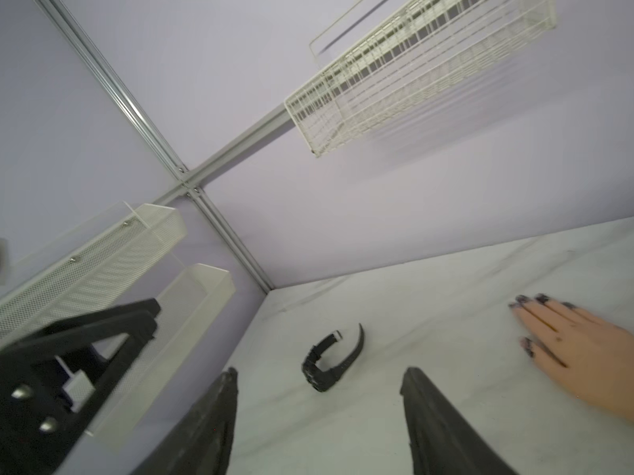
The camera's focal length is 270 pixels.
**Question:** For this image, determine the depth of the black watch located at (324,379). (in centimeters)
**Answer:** ~44.1 centimeters

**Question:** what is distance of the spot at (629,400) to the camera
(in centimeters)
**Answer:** ~24.2 centimeters

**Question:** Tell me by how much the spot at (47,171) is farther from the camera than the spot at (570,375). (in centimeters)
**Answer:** ~23.6 centimeters

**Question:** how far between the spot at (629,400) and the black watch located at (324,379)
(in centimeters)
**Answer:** ~34.5 centimeters

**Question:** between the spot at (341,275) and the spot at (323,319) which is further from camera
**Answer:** The spot at (341,275)

